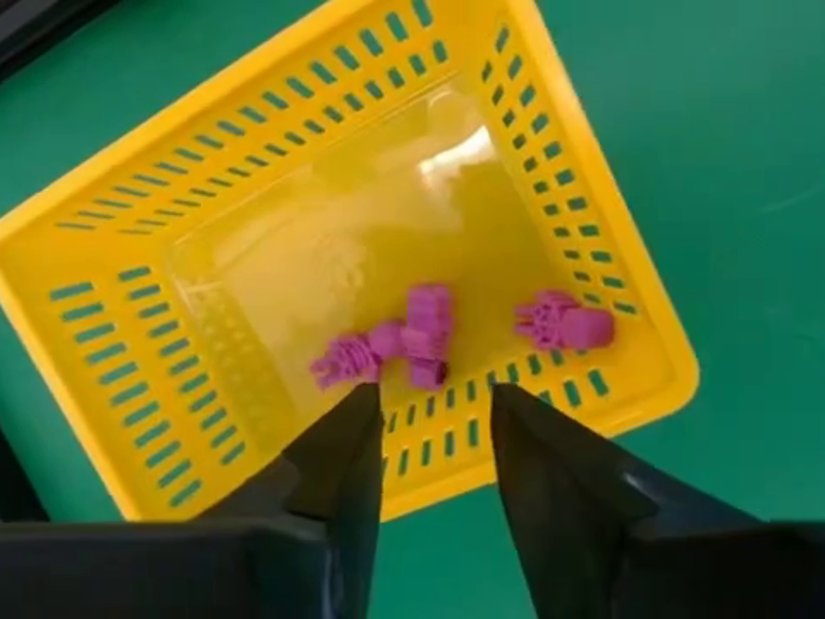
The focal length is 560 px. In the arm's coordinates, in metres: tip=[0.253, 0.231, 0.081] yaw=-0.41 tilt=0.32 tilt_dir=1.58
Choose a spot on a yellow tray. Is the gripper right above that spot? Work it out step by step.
Yellow tray: at (71, 224)
Where the gripper would land: (446, 364)
Error right in the picture ≈ -0.096 m
Error up in the picture ≈ 0.041 m
Picture right, in the arm's axes = (cos(yaw), sin(yaw)) = (cos(-0.41), sin(-0.41)) = (0.917, -0.399)
Picture up, in the arm's axes = (-sin(yaw), cos(yaw)) = (0.399, 0.917)
Move = error right × picture right + error up × picture up = -0.096 × (0.917, -0.399) + 0.041 × (0.399, 0.917) = (-0.072, 0.076) m
New position = tip + move = (0.253, 0.231) + (-0.072, 0.076) = (0.181, 0.307) m
Length of the move = √((-0.072)² + 0.076²) = 0.105 m
Lined up (within 0.02 m)? 0.105 ≥ 0.02, so no
